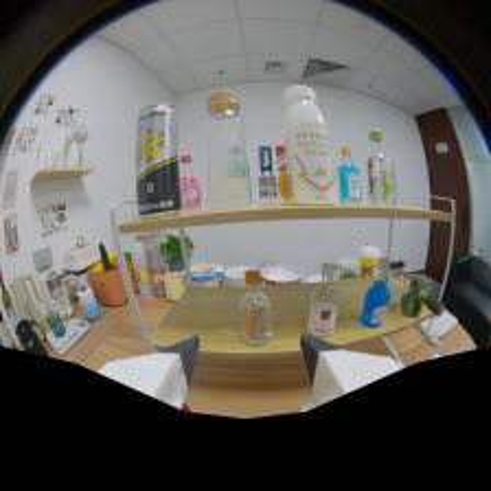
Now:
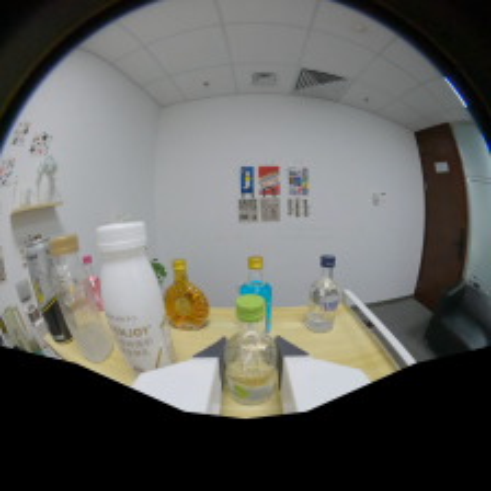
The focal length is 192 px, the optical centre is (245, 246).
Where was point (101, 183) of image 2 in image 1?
[127, 160]
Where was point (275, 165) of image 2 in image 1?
hidden
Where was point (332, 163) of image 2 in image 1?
[342, 143]
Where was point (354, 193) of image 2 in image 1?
[364, 171]
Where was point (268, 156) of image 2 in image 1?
[284, 137]
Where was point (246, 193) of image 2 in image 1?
[265, 171]
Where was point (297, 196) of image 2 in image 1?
hidden
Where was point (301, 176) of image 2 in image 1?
hidden
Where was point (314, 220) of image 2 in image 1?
hidden
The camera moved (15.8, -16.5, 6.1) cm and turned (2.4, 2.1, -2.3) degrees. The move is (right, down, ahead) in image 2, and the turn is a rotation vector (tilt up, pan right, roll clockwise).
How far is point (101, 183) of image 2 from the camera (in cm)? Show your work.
In image 1: (127, 160)
Lens distortion: too large to triangulate
Estimated depth: about 104.4 cm
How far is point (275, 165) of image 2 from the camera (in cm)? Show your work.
In image 1: hidden, so can't triangulate
Estimated depth: about 177.9 cm
